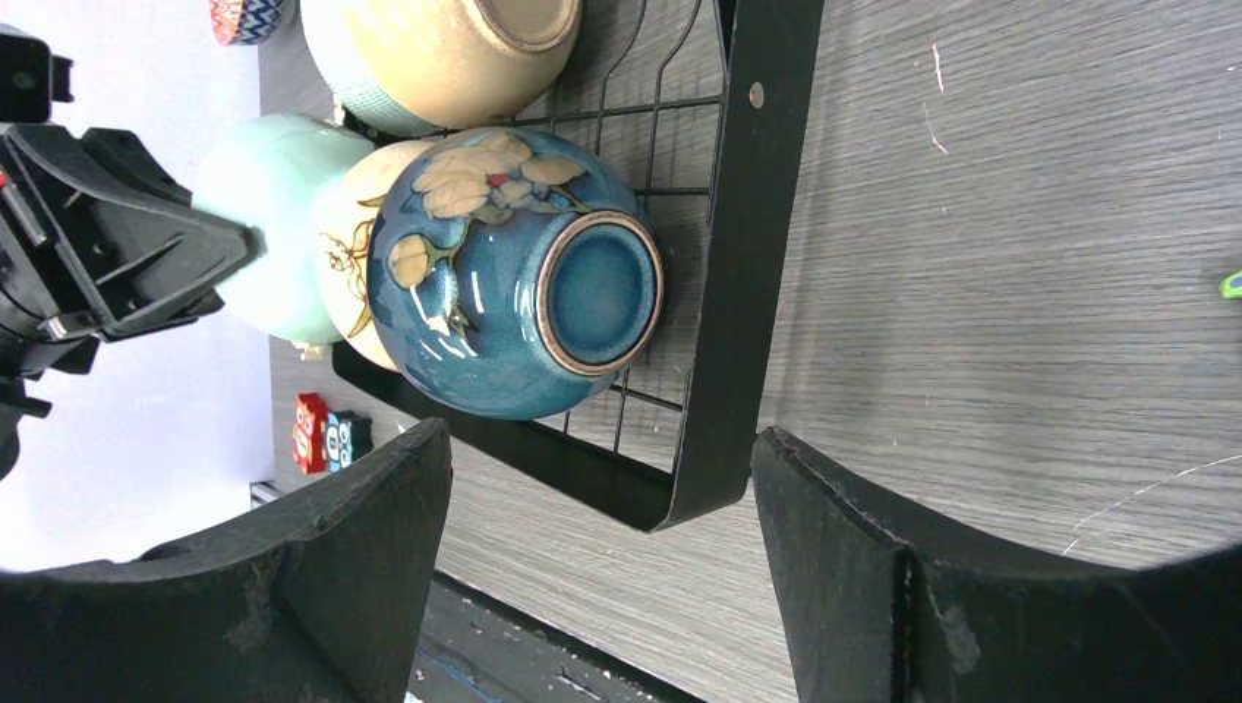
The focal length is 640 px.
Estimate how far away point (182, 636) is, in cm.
5.6
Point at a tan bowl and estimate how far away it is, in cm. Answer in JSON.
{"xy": [463, 57], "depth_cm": 26.4}
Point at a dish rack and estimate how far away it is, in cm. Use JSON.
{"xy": [596, 467], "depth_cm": 29.1}
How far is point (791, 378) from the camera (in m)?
0.260
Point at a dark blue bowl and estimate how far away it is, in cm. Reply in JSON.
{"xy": [514, 274], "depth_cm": 20.9}
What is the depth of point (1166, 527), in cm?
17.8
